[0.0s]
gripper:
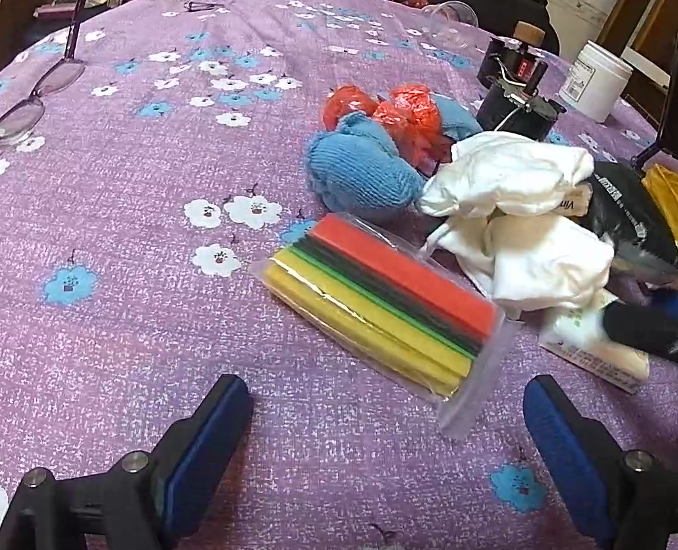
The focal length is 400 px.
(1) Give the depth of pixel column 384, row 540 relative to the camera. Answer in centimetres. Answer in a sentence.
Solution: The distance between the camera and pixel column 384, row 540 comes out to 9.7 centimeters.
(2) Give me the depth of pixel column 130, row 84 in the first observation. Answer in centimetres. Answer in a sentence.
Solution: The camera sees pixel column 130, row 84 in the first observation at a depth of 23.7 centimeters.
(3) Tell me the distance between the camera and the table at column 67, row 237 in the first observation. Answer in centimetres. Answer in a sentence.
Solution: By my estimate, the table at column 67, row 237 in the first observation is 14.5 centimeters from the camera.
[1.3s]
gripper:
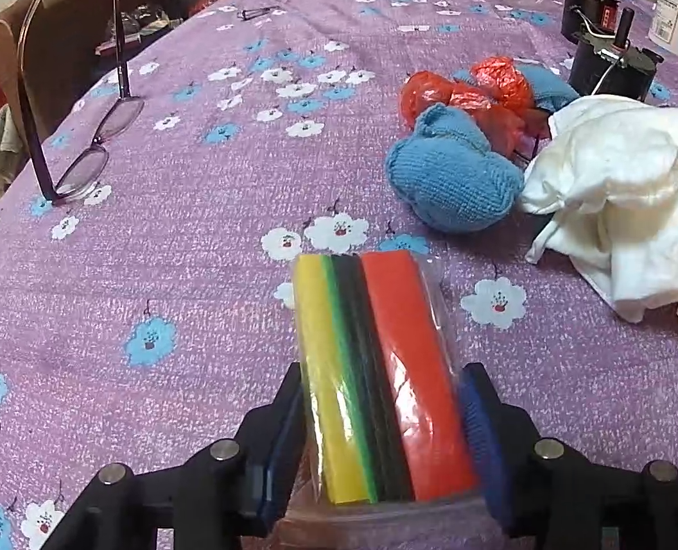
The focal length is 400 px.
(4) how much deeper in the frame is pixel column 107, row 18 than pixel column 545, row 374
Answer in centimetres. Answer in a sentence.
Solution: Seen from the camera, pixel column 107, row 18 lies further off than pixel column 545, row 374 by about 92.8 centimeters.
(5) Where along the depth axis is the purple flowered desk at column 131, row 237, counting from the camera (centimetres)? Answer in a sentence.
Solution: Along the camera's viewing axis, the purple flowered desk at column 131, row 237 is 18.1 centimeters out.
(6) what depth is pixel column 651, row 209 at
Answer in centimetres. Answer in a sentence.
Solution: The camera is separated from pixel column 651, row 209 by 10.9 centimeters.
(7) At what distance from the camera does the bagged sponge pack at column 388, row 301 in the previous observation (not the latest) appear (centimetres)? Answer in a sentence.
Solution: Seen from the camera, the bagged sponge pack at column 388, row 301 in the previous observation (not the latest) lies at a depth of 14.0 centimeters.
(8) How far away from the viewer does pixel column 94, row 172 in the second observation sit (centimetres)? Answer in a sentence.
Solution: The z-distance from the camera to pixel column 94, row 172 in the second observation is 22.5 centimeters.
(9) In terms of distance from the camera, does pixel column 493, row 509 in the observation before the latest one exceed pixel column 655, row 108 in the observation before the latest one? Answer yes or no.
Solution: no
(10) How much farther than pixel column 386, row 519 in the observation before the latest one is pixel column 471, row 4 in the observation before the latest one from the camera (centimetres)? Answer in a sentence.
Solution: The offset in depth of pixel column 471, row 4 in the observation before the latest one relative to pixel column 386, row 519 in the observation before the latest one is 115.1 centimeters.
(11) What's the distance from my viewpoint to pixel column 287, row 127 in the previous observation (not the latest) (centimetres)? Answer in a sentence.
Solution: The distance between the lens and pixel column 287, row 127 in the previous observation (not the latest) is 23.6 centimeters.
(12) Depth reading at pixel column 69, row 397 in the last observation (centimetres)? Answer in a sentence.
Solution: Pixel column 69, row 397 in the last observation is at a depth of 12.9 centimeters.
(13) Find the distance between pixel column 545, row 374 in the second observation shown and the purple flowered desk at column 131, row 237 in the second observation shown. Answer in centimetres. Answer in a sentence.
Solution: Pixel column 545, row 374 in the second observation shown and the purple flowered desk at column 131, row 237 in the second observation shown sit about 19.5 centimeters from each other.
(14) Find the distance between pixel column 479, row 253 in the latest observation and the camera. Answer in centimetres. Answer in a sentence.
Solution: The picture puts pixel column 479, row 253 in the latest observation at a depth of 15.5 centimeters.
